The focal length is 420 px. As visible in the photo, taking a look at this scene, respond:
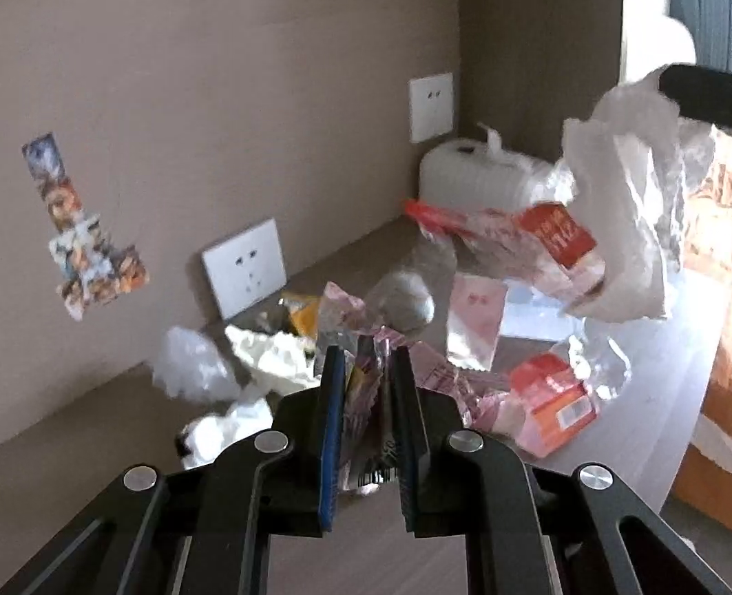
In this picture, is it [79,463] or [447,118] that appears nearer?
[79,463]

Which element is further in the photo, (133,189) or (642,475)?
(133,189)

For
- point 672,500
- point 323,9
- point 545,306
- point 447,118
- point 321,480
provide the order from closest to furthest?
point 321,480, point 323,9, point 545,306, point 447,118, point 672,500

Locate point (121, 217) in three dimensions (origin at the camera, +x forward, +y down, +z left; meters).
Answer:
(0.315, -0.065, 0.208)

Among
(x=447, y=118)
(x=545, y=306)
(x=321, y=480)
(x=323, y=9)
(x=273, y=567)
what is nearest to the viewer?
(x=321, y=480)

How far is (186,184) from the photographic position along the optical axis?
0.345 m

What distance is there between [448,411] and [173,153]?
0.328 meters

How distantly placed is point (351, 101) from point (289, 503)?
43.5cm

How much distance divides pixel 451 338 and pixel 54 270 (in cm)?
34.7

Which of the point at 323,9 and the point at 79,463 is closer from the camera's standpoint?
the point at 79,463

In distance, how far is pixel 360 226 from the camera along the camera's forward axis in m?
0.527

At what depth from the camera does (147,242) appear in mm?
343

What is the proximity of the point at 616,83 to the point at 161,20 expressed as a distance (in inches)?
18.37

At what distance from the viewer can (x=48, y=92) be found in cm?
22.2

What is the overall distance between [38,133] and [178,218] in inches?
6.05

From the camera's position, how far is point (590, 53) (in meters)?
0.377

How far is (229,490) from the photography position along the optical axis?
0.066 metres

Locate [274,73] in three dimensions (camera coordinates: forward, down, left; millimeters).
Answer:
(349, -206, 85)

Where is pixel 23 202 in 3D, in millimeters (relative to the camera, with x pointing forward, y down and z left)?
(246, -67, 268)

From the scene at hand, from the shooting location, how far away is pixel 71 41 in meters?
0.214

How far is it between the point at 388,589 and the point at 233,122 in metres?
0.389

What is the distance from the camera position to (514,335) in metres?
0.390

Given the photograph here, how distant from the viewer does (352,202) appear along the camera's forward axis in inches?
19.62
